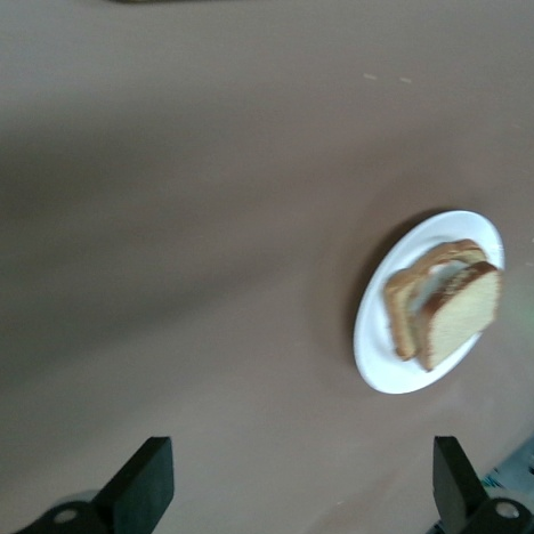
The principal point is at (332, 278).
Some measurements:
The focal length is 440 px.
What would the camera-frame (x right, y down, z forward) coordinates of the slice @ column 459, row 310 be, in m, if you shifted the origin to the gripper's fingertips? (0.142, -0.029, 0.294)
